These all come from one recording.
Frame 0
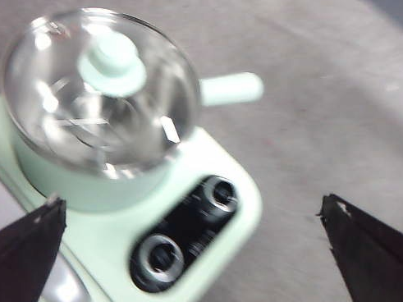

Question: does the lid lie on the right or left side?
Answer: Left.

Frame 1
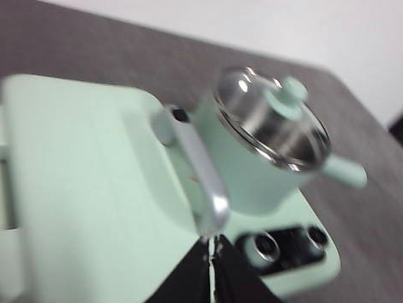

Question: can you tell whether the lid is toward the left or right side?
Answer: Right.

